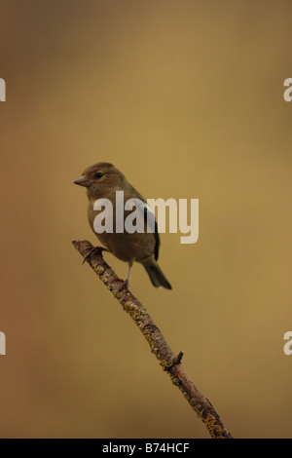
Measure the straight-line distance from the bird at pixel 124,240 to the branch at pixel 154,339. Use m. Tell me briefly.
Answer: Approximately 0.14m.
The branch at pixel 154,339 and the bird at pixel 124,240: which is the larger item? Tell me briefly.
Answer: The branch is the larger one.
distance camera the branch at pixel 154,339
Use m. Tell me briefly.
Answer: About 0.60m from the camera.
